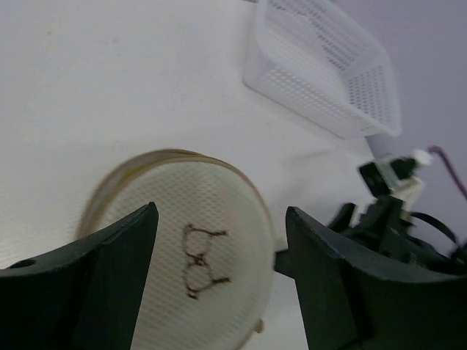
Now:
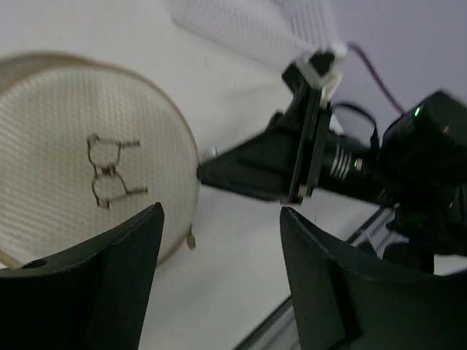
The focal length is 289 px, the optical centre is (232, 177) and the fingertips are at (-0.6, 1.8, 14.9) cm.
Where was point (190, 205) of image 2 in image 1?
[264, 293]
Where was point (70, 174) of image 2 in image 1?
[166, 263]
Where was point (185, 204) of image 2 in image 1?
[260, 292]
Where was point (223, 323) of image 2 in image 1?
out of view
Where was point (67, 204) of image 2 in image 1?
[162, 293]
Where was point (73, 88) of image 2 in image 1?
[178, 179]
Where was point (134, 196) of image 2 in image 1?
[218, 284]
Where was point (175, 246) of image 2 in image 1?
[247, 336]
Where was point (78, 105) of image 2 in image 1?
[179, 195]
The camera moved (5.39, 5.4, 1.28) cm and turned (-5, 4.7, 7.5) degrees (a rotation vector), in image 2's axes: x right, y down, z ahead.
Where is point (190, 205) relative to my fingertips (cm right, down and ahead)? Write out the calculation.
In image 1: (264, 293)
Lens distortion: small
With the camera's turn undone = (264, 293) rotated by (5, -4.7, -7.5) degrees = (252, 261)
Parallax in x = 252 - 190 = 62 px
Pixels from centre = 252 - 232 = 20 px
Depth = (focal length * move right - pixels from centre * move ahead) / parallax = (289 * 5.39 - 20 * 1.28) / 62 = (1557.71 - 25.6) / 62 = 1532.11 / 62 = 24.7 cm
Right of the camera = (x - centre x) * depth / focal length = (190 - 232) * 24.7 / 289 = -3.6 cm
Down from the camera = (y - centre y) * depth / focal length = (205 - 177) * 24.7 / 289 = 2.4 cm
From the fingertips = (right, down, depth) - fingertips = (-3.6, 2.4, 24.7) - (-0.6, 1.8, 14.9) = (-3.0, 0.6, 9.8) cm
If I closed now, would that point be between the fingertips? no
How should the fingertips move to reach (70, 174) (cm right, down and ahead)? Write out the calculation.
In image 1: (166, 263)
Lens distortion: small
With the camera's turn undone = (166, 263) rotated by (5, -4.7, -7.5) degrees = (153, 247)
Parallax in x = 153 - 70 = 83 px
Pixels from centre = 153 - 232 = -79 px
Depth = (focal length * move right - pixels from centre * move ahead) / parallax = (289 * 5.39 - (-79) * 1.28) / 83 = (1557.71 - (-101.12)) / 83 = 1658.83 / 83 = 20.0 cm
Right of the camera: about -11.4 cm
Down from the camera: about -0.2 cm
From the fingertips = (right, down, depth) - fingertips = (-11.4, -0.2, 20.0) - (-0.6, 1.8, 14.9) = (-10.8, -2.0, 5.1) cm
If I closed now, would that point be between the fingertips? no
